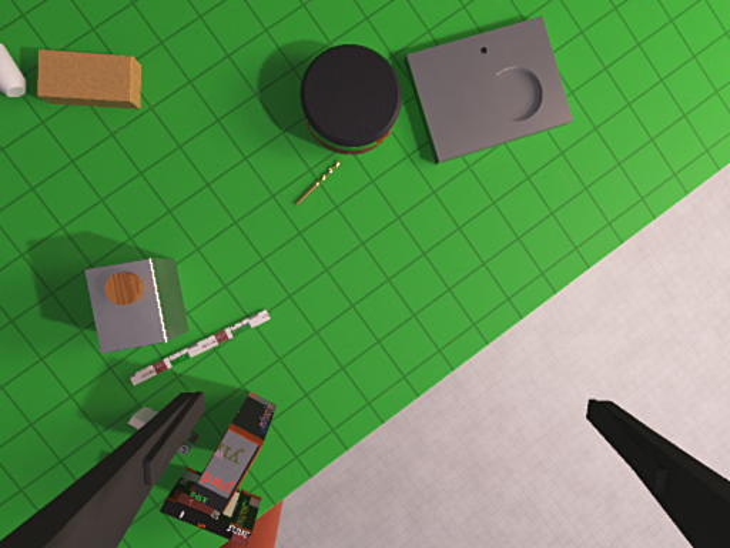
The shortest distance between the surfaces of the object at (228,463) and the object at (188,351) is 2.0 in.
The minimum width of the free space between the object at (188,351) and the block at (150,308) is 0.5 in.
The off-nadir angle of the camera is 5 degrees.
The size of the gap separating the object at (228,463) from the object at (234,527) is 1.1 in.
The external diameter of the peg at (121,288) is 1.0 in.
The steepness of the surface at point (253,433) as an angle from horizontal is 89 degrees.
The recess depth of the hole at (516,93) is 0.2 in.
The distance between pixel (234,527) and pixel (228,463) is 3.0 in.
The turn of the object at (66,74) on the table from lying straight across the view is 2 degrees.
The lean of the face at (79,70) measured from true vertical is 90 degrees.
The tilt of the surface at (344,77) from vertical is 90 degrees.
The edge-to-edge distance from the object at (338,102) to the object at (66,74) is 5.4 in.
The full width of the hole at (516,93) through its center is 1.9 in.
